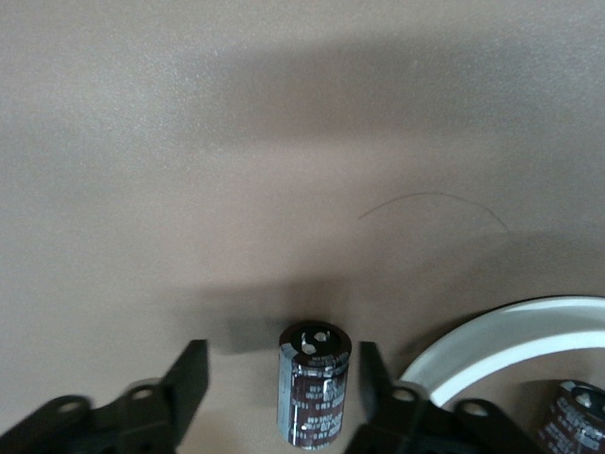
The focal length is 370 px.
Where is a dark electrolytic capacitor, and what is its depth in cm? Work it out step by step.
Location: (314, 395)
Edge pixels: (278, 384), (346, 386)
Span in the image = sqrt((346 - 278)^2 + (386 - 384)^2) = 68 px
Physical span ≈ 2.8 cm
Depth = focal length * physical span / span in the image = 370 * 2.8 / 68 = 15.2 cm
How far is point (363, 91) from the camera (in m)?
0.13
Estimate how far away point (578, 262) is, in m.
0.15
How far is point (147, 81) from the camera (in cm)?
13.4
